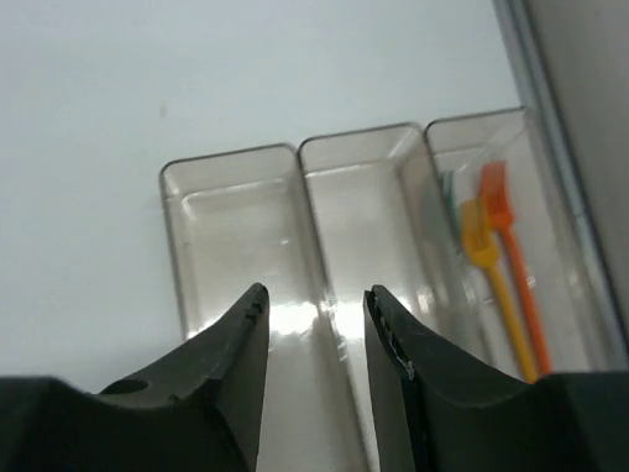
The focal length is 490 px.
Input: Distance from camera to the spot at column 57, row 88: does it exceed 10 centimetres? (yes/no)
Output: yes
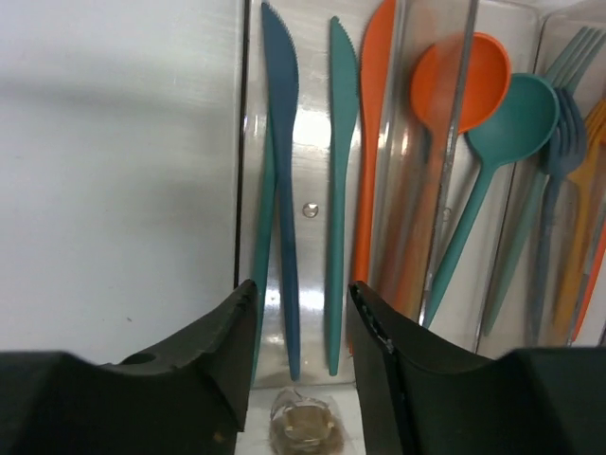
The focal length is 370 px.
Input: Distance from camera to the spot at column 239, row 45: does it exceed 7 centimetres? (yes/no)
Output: yes
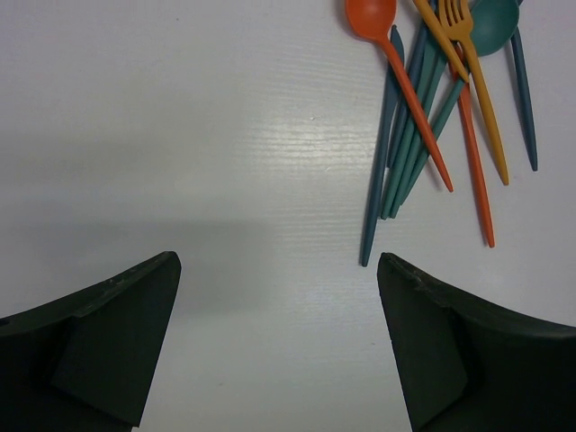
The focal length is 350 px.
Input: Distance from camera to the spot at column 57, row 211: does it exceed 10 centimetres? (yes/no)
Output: yes
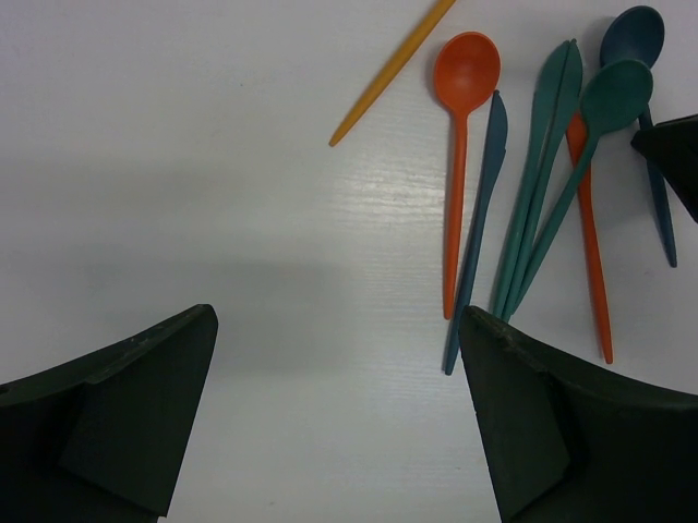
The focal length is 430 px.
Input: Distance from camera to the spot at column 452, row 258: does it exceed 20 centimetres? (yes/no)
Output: yes
